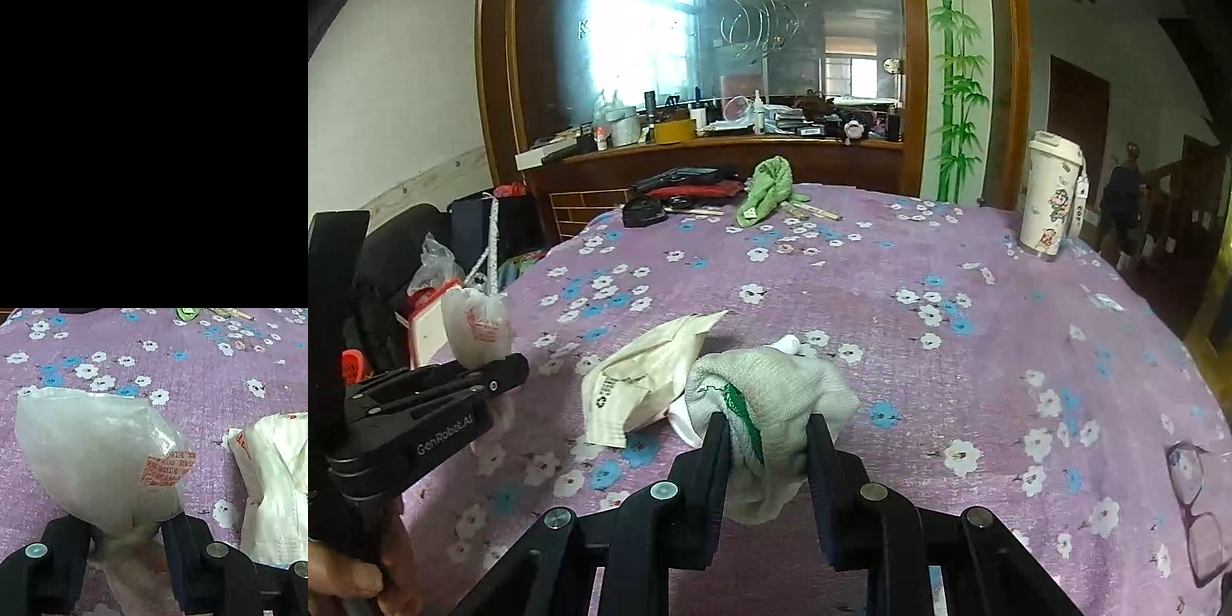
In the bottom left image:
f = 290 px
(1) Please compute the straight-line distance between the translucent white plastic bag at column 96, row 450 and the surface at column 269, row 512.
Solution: ~9.6 centimetres
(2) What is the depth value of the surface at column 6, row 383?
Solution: 24.6 centimetres from the camera.
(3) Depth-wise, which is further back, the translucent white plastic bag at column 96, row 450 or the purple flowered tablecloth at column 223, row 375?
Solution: The purple flowered tablecloth is the more distant one.
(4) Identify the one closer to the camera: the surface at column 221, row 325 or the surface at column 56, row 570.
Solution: The nearer one is the surface at column 56, row 570.
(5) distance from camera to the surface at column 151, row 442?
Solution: That's 8.8 centimetres.
